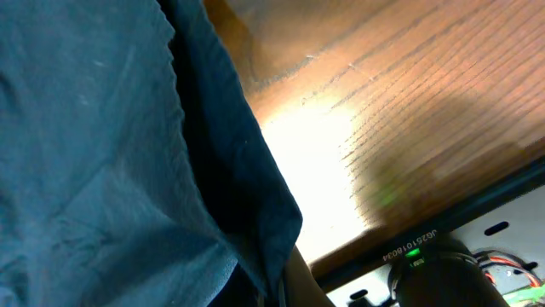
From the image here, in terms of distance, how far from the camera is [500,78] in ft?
0.598

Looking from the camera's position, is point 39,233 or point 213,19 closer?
point 213,19

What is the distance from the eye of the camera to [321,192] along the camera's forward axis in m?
0.228

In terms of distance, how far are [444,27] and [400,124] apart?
0.068 meters

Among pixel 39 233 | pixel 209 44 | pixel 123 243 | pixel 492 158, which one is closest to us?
pixel 209 44

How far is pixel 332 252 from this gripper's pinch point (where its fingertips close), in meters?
0.171

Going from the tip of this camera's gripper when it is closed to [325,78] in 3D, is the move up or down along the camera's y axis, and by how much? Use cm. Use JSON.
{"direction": "up", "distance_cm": 8.7}

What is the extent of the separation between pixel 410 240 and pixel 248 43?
0.202 m

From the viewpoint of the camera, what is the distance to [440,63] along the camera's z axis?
184mm

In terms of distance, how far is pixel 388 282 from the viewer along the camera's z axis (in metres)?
0.216

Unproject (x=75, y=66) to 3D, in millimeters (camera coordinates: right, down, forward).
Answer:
(-154, -68, 216)

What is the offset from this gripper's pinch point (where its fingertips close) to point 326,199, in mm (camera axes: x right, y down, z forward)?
(47, 5, 135)

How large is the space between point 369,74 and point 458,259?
139 millimetres

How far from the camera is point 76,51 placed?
0.691ft

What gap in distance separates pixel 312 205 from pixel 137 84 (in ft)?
0.555

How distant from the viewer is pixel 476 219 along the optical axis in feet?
0.615

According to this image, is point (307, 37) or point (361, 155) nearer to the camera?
point (307, 37)

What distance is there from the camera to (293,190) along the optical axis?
231 millimetres

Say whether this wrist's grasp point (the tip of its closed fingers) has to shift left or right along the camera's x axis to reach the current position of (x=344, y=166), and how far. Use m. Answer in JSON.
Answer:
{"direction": "right", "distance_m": 0.059}

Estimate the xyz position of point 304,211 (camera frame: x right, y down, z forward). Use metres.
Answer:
(0.029, 0.051, 0.236)

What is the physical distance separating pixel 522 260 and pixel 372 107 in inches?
5.89

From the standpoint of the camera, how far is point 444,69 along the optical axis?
0.607 ft

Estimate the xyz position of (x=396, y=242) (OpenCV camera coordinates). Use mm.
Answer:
(107, 76, 233)

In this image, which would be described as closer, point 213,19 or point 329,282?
point 213,19

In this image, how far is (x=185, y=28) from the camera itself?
0.183m

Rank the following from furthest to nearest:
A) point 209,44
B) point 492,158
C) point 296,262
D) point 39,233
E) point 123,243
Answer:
point 39,233
point 123,243
point 492,158
point 209,44
point 296,262

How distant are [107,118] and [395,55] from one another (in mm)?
227
